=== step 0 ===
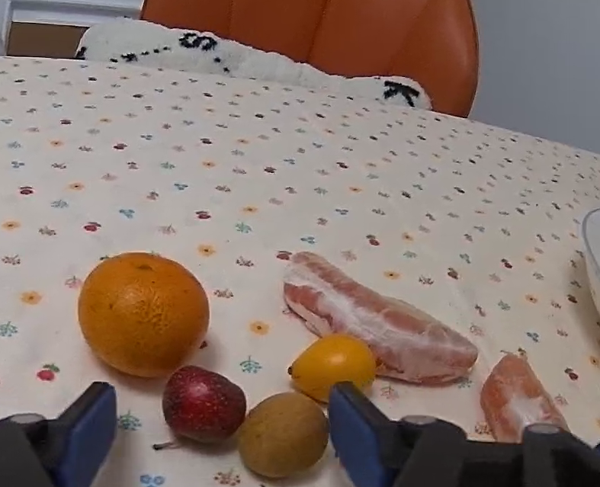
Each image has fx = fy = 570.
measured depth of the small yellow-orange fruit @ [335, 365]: 7.4 inches.
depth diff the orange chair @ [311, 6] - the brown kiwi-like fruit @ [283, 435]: 24.8 inches.
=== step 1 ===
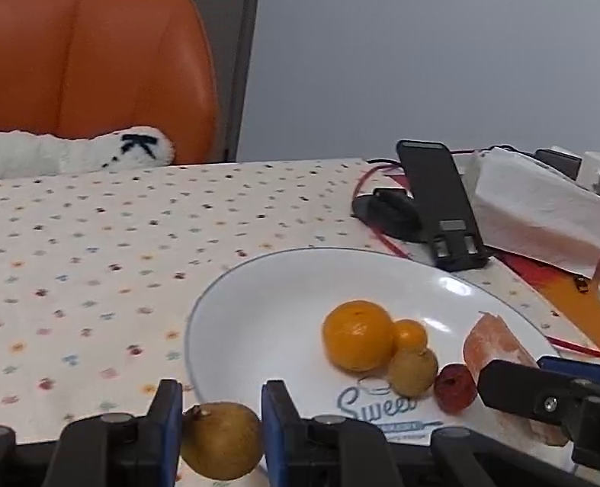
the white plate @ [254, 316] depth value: 11.9 inches.
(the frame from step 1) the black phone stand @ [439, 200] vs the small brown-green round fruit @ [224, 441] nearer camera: The small brown-green round fruit.
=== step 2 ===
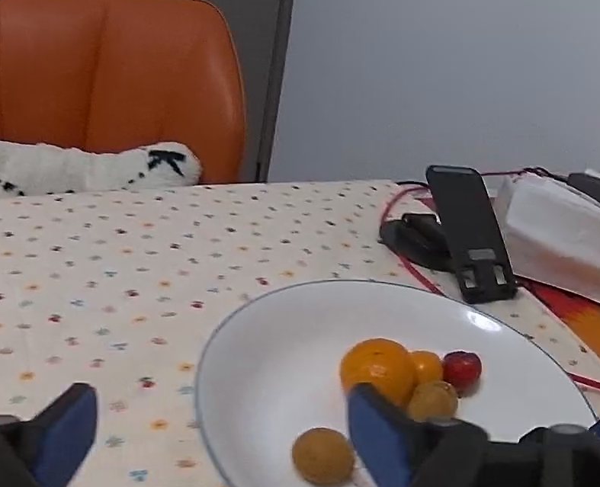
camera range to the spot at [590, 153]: 35.1 inches.
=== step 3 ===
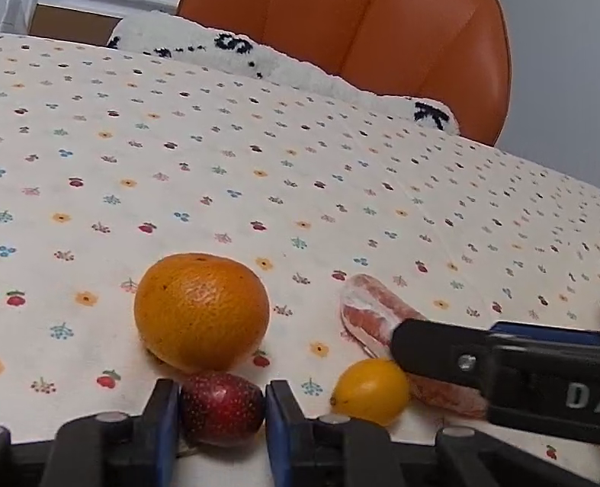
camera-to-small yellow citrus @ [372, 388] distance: 7.2 inches.
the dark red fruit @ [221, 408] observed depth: 5.7 inches.
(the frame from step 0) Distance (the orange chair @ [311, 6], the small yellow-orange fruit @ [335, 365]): 28.0 inches.
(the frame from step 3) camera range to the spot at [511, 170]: 19.9 inches.
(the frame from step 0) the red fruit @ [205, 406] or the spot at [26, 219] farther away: The spot at [26, 219].
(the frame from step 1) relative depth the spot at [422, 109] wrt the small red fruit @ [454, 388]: 36.3 inches.
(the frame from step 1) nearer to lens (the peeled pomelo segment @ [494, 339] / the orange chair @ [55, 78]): The peeled pomelo segment.
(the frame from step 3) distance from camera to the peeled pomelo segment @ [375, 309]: 8.8 inches.
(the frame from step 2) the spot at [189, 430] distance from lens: 10.3 inches.
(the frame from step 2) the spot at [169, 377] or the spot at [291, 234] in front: The spot at [169, 377].
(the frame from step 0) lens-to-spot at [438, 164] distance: 16.5 inches.
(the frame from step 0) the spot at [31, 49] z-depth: 54.4 inches.
